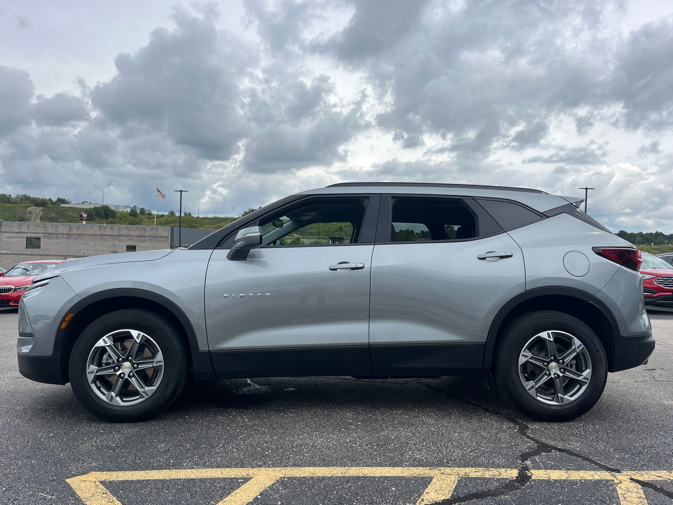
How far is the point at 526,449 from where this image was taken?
10.7 feet

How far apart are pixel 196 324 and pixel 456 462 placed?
2.07 meters

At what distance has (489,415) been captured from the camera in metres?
3.93

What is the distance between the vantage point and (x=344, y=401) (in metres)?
4.30

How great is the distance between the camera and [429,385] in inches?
193

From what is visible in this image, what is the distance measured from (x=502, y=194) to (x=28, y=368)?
4026mm

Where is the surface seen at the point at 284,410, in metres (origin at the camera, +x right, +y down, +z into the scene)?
(-0.43, 1.31, 4.04)

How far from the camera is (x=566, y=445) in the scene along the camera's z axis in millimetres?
3339

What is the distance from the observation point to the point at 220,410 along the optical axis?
4.04 metres

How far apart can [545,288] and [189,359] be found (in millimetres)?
2821

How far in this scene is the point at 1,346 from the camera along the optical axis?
742 cm

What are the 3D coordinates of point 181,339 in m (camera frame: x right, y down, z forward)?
(-1.19, 0.67, 3.74)

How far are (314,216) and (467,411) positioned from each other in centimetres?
207

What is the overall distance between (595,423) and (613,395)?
3.49 feet

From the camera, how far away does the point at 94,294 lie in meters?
3.70

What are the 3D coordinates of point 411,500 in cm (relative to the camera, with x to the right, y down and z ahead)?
(39, 129, 253)

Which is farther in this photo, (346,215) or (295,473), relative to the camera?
(346,215)

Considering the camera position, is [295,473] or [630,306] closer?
[295,473]

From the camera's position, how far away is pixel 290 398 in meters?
4.38

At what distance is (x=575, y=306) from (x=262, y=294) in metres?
2.53

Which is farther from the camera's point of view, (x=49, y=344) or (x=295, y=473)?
(x=49, y=344)
